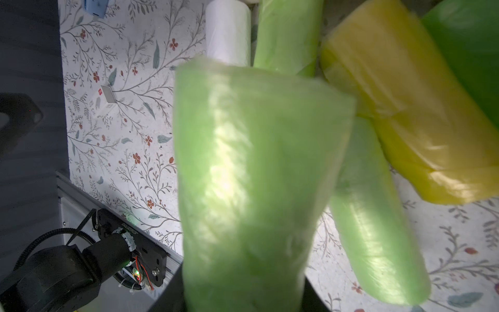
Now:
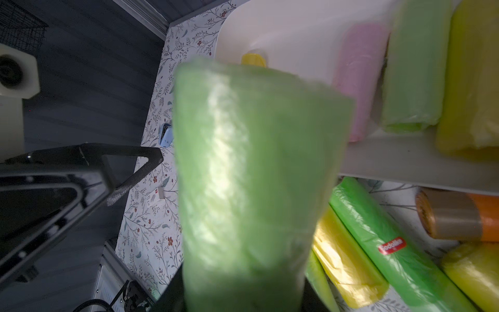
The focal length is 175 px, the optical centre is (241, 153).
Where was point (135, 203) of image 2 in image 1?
[77, 117]
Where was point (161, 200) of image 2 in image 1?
[111, 104]
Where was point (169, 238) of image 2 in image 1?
[135, 155]
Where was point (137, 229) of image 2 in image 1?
[90, 151]
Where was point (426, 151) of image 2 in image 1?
out of view
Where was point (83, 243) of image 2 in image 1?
[20, 174]
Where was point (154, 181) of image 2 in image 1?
[96, 80]
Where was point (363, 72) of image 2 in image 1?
out of view
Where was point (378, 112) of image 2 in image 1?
out of view
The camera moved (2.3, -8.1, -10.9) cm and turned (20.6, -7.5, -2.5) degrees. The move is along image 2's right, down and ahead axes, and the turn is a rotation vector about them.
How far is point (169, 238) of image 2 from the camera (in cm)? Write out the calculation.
Match in image 1: (135, 155)
Lens distortion: small, but non-square pixels can throw off triangulation
Depth by eye ≈ 41.5 cm
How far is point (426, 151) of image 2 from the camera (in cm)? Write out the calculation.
Match in image 1: out of view, so can't triangulate
Depth by eye ≈ 20.0 cm
